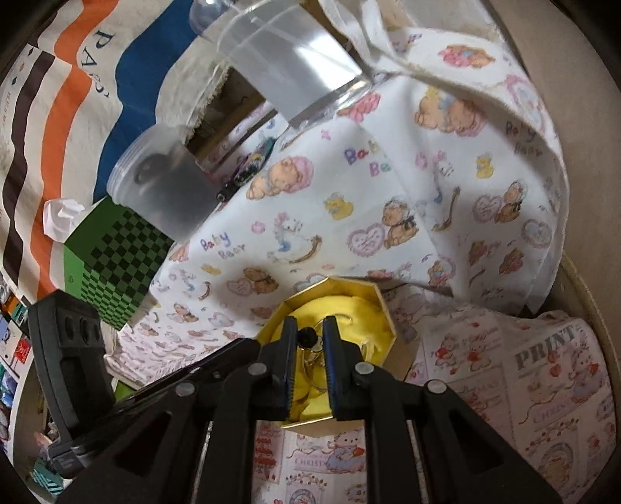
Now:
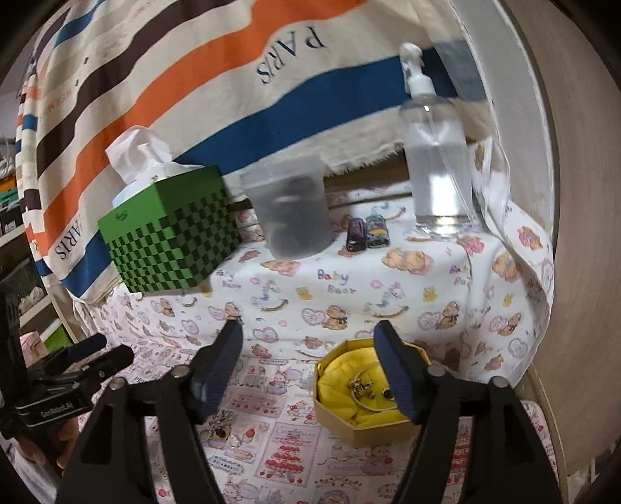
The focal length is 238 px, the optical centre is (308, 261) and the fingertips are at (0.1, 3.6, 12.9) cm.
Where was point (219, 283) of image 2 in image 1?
[156, 291]
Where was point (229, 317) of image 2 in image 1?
[184, 317]
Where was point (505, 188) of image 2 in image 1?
[376, 10]
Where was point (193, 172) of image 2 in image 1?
[96, 208]
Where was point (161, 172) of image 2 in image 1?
[72, 227]
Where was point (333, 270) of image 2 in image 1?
[211, 234]
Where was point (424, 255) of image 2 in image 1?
[291, 159]
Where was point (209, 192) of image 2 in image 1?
[120, 215]
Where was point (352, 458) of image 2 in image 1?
[315, 450]
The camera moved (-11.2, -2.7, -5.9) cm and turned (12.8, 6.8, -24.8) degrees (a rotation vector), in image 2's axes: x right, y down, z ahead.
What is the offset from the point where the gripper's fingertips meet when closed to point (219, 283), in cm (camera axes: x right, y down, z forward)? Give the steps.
In image 1: (156, 291)
Lens distortion: too large to triangulate
Estimated depth ~ 27.4 cm
Right of the camera ~ -10.8 cm
Down from the camera ~ 2.7 cm
Offset = (right, down, depth) - fingertips = (-10.8, 2.7, 27.4) - (0.1, 3.6, 12.9) = (-10.9, -0.9, 14.5) cm
Would closing now pinch that exact spot? no
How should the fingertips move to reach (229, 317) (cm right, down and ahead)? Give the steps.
In image 1: (184, 317)
Lens distortion: too large to triangulate
Estimated depth ~ 29.2 cm
Right of the camera ~ -10.3 cm
Down from the camera ~ 7.4 cm
Offset = (right, down, depth) - fingertips = (-10.3, 7.4, 29.2) - (0.1, 3.6, 12.9) = (-10.4, 3.8, 16.3) cm
Would closing now pinch that exact spot? no
